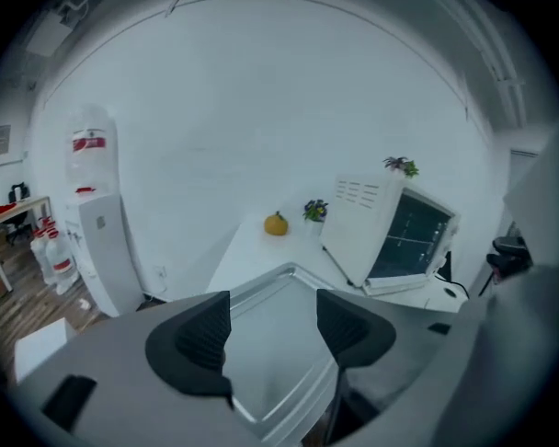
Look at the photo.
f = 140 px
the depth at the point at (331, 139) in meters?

0.551 m

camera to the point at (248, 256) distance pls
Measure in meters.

0.384 m

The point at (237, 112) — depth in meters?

0.483 m

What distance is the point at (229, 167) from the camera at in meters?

0.557 m

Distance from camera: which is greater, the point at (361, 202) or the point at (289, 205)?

The point at (289, 205)

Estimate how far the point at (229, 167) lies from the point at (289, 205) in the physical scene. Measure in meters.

0.314 m

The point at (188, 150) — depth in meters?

0.511 m

